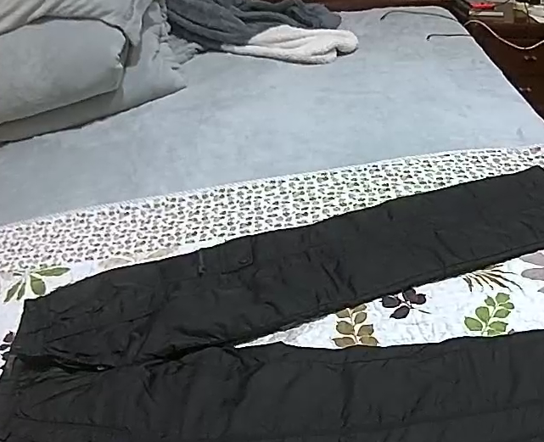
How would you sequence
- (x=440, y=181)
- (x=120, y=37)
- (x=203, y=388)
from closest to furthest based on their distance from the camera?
(x=203, y=388) → (x=440, y=181) → (x=120, y=37)

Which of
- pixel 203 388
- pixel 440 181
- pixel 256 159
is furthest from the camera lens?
pixel 256 159

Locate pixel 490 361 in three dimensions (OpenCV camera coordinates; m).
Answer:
(0.263, 0.168, 0.573)

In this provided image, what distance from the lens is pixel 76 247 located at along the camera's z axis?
967mm

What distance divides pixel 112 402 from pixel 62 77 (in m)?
0.982

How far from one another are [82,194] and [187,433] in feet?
2.307

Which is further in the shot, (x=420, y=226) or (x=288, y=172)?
(x=288, y=172)

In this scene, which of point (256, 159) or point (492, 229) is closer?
point (492, 229)

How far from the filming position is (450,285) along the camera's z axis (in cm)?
70.3

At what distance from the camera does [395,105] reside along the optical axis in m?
1.207

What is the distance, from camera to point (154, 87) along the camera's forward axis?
1.440 m

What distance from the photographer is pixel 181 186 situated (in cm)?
107.0

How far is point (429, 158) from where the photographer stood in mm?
988

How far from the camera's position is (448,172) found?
3.065 ft

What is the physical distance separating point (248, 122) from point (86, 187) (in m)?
0.409

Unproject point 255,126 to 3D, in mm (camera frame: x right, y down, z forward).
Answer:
(-41, -223, 1220)

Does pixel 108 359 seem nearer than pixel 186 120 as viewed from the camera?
Yes

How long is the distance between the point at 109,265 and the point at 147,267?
0.302 ft

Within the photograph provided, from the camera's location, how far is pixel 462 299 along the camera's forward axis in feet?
2.209

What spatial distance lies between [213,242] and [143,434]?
39.4 cm

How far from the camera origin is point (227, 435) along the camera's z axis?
0.560m

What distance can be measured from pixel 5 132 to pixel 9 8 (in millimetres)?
366

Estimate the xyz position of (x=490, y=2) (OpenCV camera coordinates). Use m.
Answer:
(0.870, -0.952, 1.924)
